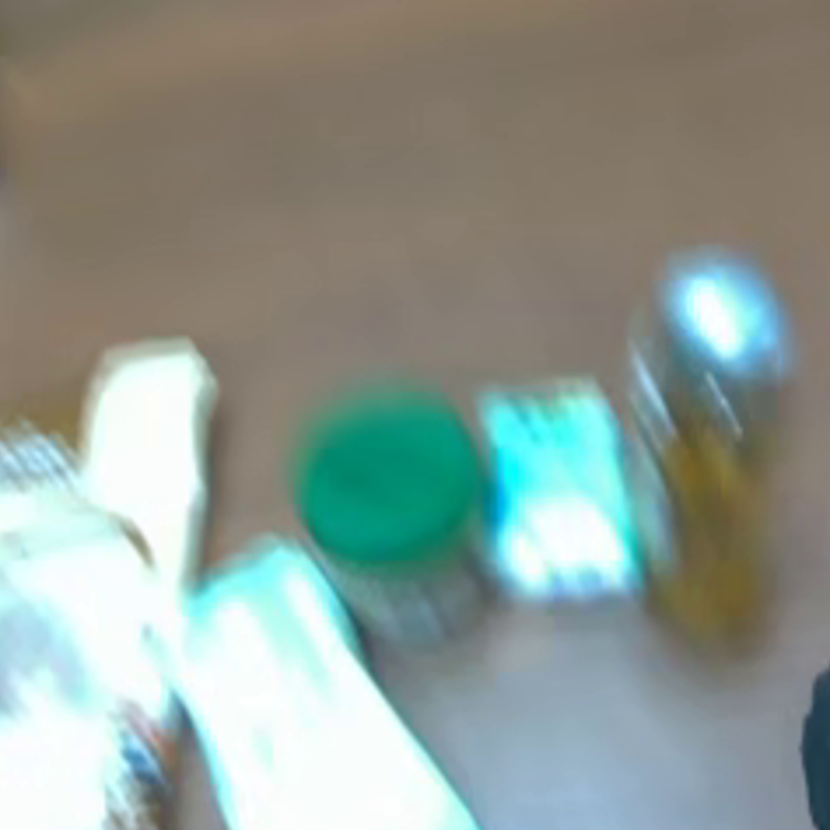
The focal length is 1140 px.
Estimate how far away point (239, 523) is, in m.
0.484
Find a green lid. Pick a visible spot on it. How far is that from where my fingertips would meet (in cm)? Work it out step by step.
Where the fingertips would meet: pixel (260, 705), depth ≈ 9.5 cm
Green lid: pixel (393, 485), depth ≈ 38.5 cm
Ahead = object depth − fingertip depth = 38.5 − 9.5 = 29.0 cm
Right of the fingertips ≈ 4.4 cm
Down from the fingertips ≈ 3.2 cm
Total distance = √(ahead² + right² + down²) = √(29.0² + 4.4² + 3.2²) = 29.5 cm
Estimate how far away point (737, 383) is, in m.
0.313
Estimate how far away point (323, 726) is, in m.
0.395
